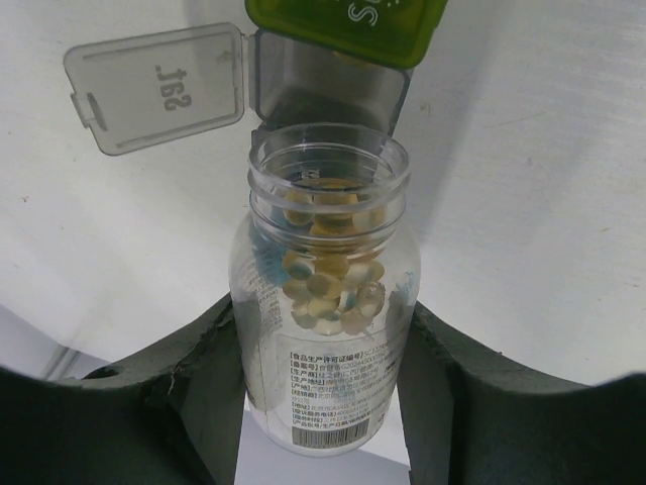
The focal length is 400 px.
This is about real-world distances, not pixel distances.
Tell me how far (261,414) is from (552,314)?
5.41 inches

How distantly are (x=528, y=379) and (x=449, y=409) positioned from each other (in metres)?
0.016

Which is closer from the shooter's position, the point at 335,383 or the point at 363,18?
the point at 363,18

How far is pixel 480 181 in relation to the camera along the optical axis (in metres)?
0.132

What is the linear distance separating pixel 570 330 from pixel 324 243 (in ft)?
0.514

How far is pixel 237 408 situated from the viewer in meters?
0.117

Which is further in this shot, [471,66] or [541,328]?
[541,328]

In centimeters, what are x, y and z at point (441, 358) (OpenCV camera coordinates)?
(2.4, 2.3, 8.1)

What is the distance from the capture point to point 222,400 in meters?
0.101

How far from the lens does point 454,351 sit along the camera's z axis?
8.5 centimetres

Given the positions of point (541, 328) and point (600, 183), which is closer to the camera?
point (600, 183)

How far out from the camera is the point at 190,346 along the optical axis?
88 mm

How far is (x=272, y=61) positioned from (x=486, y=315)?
0.157 m

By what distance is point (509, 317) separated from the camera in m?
0.191

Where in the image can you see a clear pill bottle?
(325, 303)

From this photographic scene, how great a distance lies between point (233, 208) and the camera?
0.189m

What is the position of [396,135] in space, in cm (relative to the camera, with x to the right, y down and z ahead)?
(2.3, -3.6, 12.7)

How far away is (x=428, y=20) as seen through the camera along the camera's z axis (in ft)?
0.244
